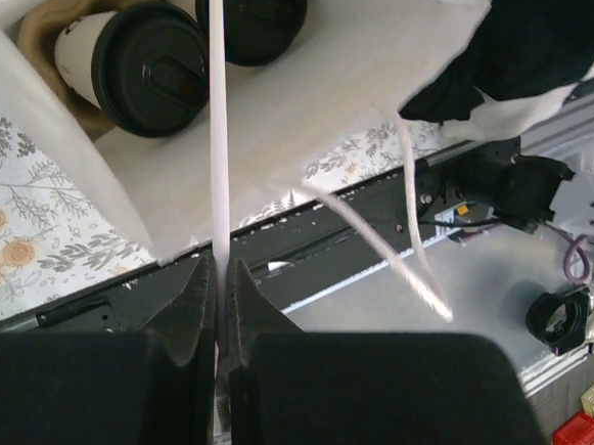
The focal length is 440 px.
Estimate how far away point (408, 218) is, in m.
0.592
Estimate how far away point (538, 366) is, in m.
0.873
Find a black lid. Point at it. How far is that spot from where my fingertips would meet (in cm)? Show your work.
Where the fingertips would meet: pixel (225, 260), depth ≈ 14.9 cm
Black lid: pixel (149, 80), depth ≈ 28.2 cm
Ahead = object depth − fingertip depth = 28.2 − 14.9 = 13.3 cm
Right of the fingertips ≈ -5.1 cm
Down from the fingertips ≈ -9.9 cm
Distance = √(ahead² + right² + down²) = √(13.3² + (-5.1)² + (-9.9)²) = 17.3 cm
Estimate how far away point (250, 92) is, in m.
0.316
